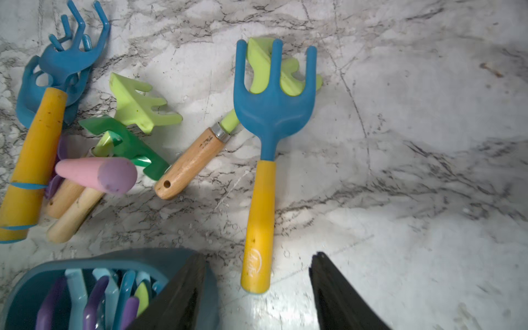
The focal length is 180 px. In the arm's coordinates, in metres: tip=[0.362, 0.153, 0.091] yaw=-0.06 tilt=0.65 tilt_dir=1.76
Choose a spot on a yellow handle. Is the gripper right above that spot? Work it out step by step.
Yellow handle: at (258, 214)
Where the gripper would land: (271, 238)
Gap right in the image: about -0.010 m
Gap up in the image: about 0.017 m
Image right, in the arm's axes = (cos(yaw), sin(yaw)) = (cos(-0.06), sin(-0.06)) = (0.998, -0.060)
Image up, in the arm's axes = (-sin(yaw), cos(yaw)) = (0.060, 0.998)
Move = gap right * image right + gap up * image up = -0.010 * (0.998, -0.060) + 0.017 * (0.060, 0.998) = (-0.009, 0.018) m
New position = tip + move = (0.362, 0.153) + (-0.009, 0.018) = (0.353, 0.171) m
Length of the move = sqrt((-0.009)^2 + 0.018^2) = 0.02012 m
Lined up (within 0.02 m)? 0.02012 >= 0.02, so no
